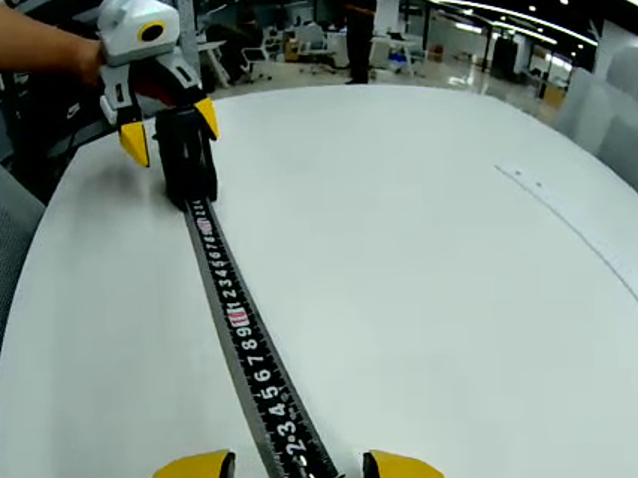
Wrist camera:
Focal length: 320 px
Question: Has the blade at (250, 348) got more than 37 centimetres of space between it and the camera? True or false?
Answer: false

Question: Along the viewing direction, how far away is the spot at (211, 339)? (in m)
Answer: approximately 0.17 metres

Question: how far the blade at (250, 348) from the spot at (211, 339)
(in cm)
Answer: approximately 3 centimetres

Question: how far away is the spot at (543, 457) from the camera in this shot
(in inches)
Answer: approximately 4 inches

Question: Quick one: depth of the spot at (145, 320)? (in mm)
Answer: approximately 177 millimetres

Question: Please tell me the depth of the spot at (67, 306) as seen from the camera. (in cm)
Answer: approximately 18 centimetres

